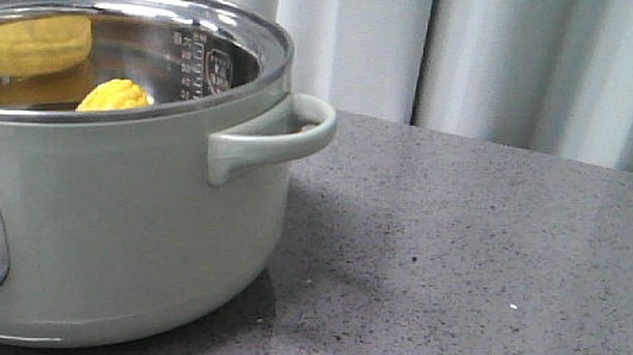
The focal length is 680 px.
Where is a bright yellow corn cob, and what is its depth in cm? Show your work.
Position in the image: (113, 97)
Opposite edges: (86, 96), (147, 92)
Span in the image = √((147 - 86)² + (96 - 92)²) = 61 px
Physical span ≈ 3.9 cm
Depth = focal length · physical span / span in the image = 680 · 3.9 / 61 = 43.5 cm
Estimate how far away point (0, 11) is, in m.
0.444
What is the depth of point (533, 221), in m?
0.498
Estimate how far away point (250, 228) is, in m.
0.347
